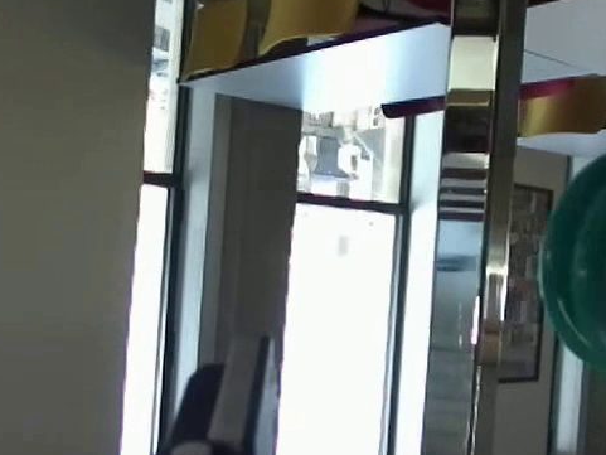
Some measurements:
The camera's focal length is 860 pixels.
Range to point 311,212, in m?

4.687 m or so.

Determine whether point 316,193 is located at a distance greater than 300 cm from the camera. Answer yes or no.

Yes

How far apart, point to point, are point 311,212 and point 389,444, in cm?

My estimate is 147.1 cm.

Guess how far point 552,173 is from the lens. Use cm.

546.1 cm from the camera.

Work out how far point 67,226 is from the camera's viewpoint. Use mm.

It's 3638 mm away.

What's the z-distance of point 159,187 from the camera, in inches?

Roughly 163.0 in from the viewpoint.

